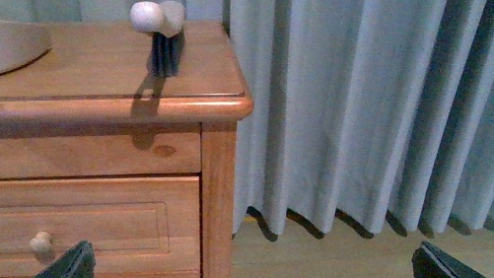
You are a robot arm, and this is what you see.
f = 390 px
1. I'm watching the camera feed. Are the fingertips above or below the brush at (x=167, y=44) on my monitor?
In the photo, the fingertips are below the brush at (x=167, y=44).
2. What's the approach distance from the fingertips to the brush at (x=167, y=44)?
It's 15.0in.
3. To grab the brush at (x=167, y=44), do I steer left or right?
From what I can see, left.
